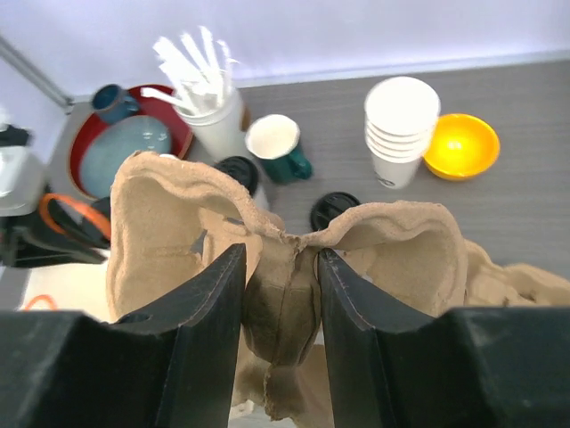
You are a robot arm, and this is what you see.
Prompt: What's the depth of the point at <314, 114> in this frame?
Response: Maybe 695 mm.

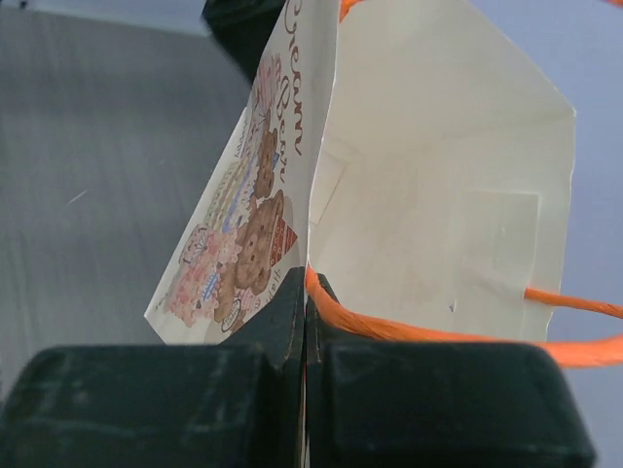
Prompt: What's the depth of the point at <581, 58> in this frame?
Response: Maybe 554 mm.

